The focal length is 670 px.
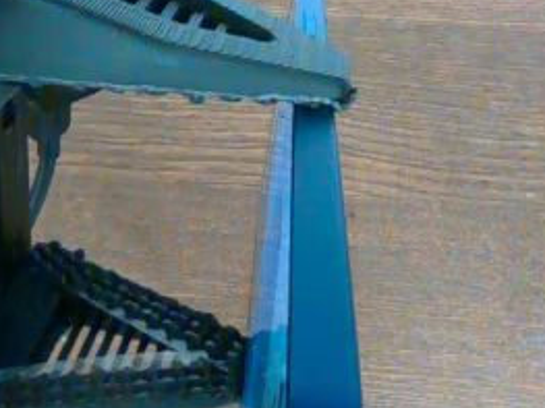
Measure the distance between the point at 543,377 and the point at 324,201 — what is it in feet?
0.959

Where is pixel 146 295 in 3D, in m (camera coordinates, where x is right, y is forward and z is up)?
(-0.035, 0.181, -0.025)

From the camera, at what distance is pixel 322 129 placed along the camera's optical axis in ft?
0.380

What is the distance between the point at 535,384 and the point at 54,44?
1.041ft

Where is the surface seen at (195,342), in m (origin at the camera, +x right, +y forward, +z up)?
(-0.020, 0.169, -0.035)

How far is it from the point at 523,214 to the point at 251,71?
295 mm

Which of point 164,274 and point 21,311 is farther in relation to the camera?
point 164,274

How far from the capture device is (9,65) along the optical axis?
0.101 metres

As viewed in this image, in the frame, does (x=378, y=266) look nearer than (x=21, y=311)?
No

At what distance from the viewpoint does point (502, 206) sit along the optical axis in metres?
0.373

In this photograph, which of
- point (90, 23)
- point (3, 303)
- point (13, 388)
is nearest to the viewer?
point (90, 23)

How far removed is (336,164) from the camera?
10.9 cm

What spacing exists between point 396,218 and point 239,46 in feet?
0.879

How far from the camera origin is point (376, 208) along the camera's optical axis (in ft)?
1.211

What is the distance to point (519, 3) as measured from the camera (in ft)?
1.343

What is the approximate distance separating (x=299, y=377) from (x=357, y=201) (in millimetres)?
298

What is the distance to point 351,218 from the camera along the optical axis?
36.7 cm

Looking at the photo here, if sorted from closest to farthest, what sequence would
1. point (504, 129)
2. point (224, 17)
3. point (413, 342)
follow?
point (224, 17)
point (413, 342)
point (504, 129)

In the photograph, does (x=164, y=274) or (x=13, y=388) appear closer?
(x=13, y=388)

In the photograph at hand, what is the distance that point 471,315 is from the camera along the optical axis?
35.5 cm

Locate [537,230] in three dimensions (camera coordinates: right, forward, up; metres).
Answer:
(0.141, 0.369, -0.015)

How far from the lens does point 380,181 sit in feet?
1.226

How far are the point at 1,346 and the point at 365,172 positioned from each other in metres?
0.250
